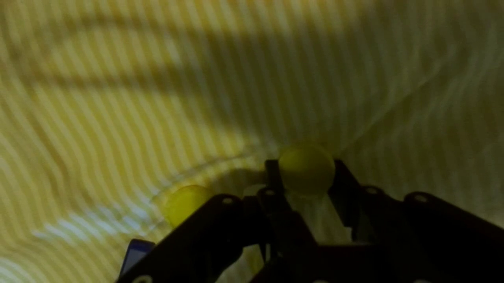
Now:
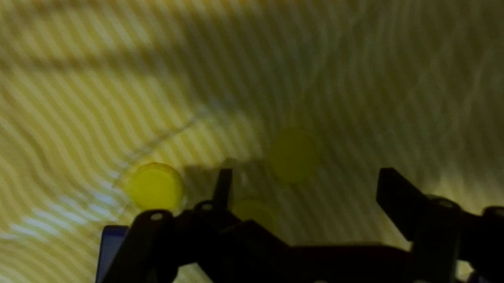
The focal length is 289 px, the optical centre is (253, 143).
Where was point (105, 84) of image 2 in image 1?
[166, 103]
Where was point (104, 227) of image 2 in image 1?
[131, 240]
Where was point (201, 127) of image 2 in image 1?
[248, 158]
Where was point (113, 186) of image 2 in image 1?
[150, 201]
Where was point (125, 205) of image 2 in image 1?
[157, 222]
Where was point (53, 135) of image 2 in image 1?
[105, 144]
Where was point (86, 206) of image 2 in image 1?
[120, 218]
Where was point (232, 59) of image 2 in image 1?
[293, 99]
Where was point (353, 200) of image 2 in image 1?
hidden
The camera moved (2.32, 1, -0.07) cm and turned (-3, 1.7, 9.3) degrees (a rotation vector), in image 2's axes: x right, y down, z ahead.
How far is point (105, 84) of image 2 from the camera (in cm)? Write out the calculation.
Same point in image 1: (166, 103)
Lens distortion: small
Without the rotation = (166, 103) rotated by (3, -1.7, -9.3) degrees = (149, 103)
Disparity in x = 149 − 105 = 44 px
Pixels from centre = 149 − 253 = -104 px
Depth = (focal length × move right − pixels from centre × move ahead) / disparity = (289 × 2.32 − (-104) × (-0.07)) / 44 = (670.48 − 7.28) / 44 = 663.2 / 44 = 15.1 cm
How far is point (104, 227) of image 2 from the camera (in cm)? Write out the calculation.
Same point in image 1: (131, 240)
Lens distortion: small
Without the rotation = (131, 240) rotated by (3, -1.7, -9.3) degrees = (139, 243)
Disparity in x = 139 − 104 = 35 px
Pixels from centre = 139 − 253 = -114 px
Depth = (focal length × move right − pixels from centre × move ahead) / disparity = (289 × 2.32 − (-114) × (-0.07)) / 35 = (670.48 − 7.98) / 35 = 662.5 / 35 = 18.9 cm
